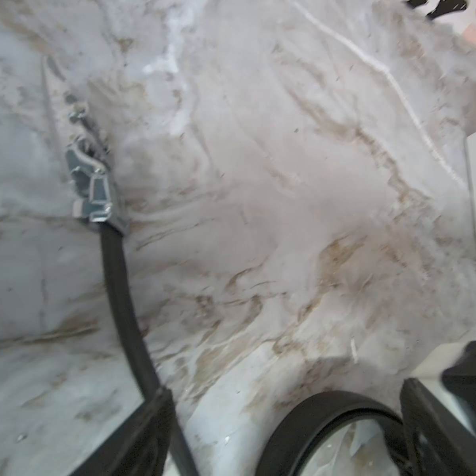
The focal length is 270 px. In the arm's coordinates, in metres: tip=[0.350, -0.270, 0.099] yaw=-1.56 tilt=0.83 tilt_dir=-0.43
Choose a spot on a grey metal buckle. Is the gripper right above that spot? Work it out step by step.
Grey metal buckle: at (91, 193)
Where the gripper would land: (221, 366)
Error right in the picture ≈ -0.079 m
Error up in the picture ≈ 0.087 m
Picture right, in the arm's axes = (cos(yaw), sin(yaw)) = (cos(-1.56), sin(-1.56)) = (0.011, -1.000)
Picture up, in the arm's axes = (-sin(yaw), cos(yaw)) = (1.000, 0.011)
Move = error right * picture right + error up * picture up = -0.079 * (0.011, -1.000) + 0.087 * (1.000, 0.011) = (0.086, 0.080) m
New position = tip + move = (0.350, -0.270) + (0.086, 0.080) = (0.436, -0.190) m
Distance to move = sqrt(0.086^2 + 0.080^2) = 0.117 m
Lined up (within 0.02 m)? 0.117 >= 0.02, so no
